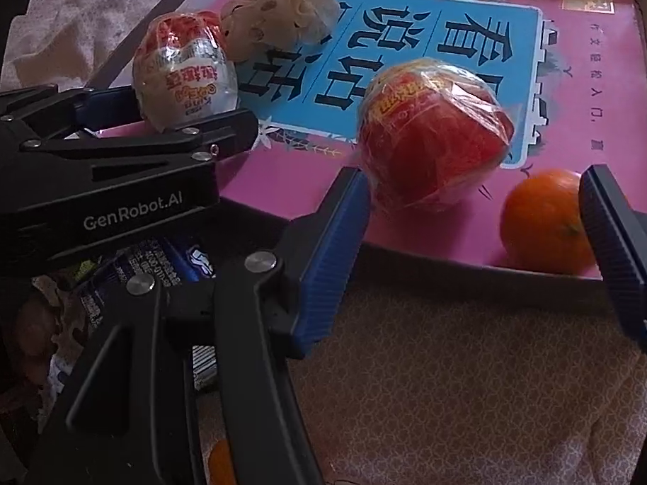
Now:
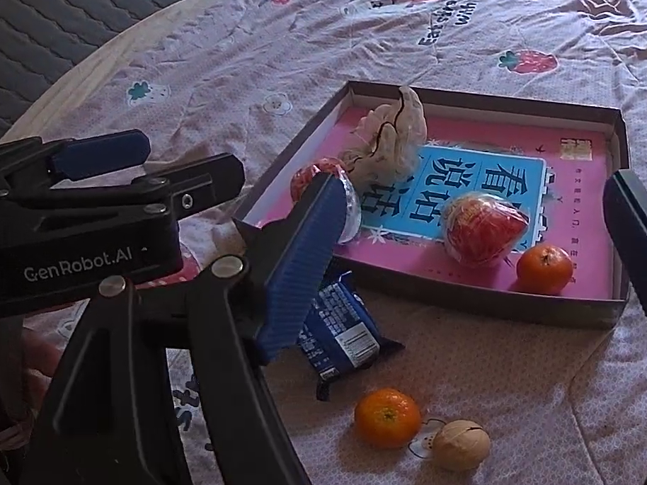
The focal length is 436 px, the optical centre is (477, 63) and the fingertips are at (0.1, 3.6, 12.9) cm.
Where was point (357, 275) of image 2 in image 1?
[216, 213]
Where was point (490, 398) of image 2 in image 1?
[442, 456]
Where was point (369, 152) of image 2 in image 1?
out of view
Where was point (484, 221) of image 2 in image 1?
[419, 116]
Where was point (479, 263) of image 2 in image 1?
[419, 199]
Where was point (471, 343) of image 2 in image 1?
[408, 350]
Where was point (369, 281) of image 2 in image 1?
[239, 222]
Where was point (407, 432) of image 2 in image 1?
out of view
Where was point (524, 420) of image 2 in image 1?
out of view
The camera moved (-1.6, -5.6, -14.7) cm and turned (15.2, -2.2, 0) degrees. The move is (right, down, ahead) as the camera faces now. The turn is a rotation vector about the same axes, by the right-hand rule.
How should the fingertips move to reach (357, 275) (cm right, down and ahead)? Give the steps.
Match in image 1: (216, 213)
Lens distortion: too large to triangulate
Estimated depth ≈ 27.1 cm
Right of the camera ≈ -8.4 cm
Down from the camera ≈ 14.8 cm
From the fingertips = (right, down, depth) - fingertips = (-8.4, 14.8, 27.1) - (0.1, 3.6, 12.9) = (-8.5, 11.2, 14.2) cm
If I closed now, would that point be between the fingertips? no
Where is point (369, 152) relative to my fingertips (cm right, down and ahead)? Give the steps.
Match in image 1: out of view, so can't triangulate
Estimated depth ≈ 37.0 cm
Right of the camera ≈ -9.5 cm
Down from the camera ≈ 7.9 cm
From the fingertips = (right, down, depth) - fingertips = (-9.5, 7.9, 37.0) - (0.1, 3.6, 12.9) = (-9.6, 4.3, 24.1) cm
If I closed now, would that point be between the fingertips? no
